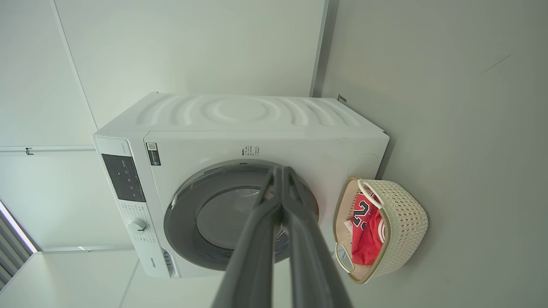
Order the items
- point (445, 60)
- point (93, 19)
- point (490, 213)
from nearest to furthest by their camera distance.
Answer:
point (490, 213)
point (445, 60)
point (93, 19)

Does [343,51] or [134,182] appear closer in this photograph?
[134,182]

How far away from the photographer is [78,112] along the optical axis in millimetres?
1262

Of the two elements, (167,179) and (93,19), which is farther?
(93,19)

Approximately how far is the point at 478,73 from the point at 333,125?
0.355 m

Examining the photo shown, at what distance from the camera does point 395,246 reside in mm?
527

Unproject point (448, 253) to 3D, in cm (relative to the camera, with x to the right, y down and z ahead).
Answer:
(42.1, 19.6, 49.1)

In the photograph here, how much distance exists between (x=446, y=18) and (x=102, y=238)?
8.694 ft

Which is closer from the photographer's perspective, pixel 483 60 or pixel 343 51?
pixel 483 60

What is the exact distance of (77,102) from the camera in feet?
4.031

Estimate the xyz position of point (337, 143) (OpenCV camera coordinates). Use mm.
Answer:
(186, -84, 616)

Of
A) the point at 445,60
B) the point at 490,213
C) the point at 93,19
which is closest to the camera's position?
the point at 490,213

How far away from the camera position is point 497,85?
0.392 metres

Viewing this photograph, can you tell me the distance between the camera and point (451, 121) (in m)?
0.491

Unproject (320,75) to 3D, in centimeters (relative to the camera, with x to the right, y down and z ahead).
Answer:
(25.5, -53.3, 115.5)

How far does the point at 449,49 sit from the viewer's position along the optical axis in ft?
1.608

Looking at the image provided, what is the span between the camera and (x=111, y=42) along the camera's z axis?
1.010 metres

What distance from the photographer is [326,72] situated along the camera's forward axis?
1202 mm

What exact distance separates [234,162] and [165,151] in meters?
0.186

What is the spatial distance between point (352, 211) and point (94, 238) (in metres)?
2.307

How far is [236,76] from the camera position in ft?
3.630

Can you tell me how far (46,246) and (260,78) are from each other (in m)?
2.540

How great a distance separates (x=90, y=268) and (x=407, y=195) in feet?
8.032
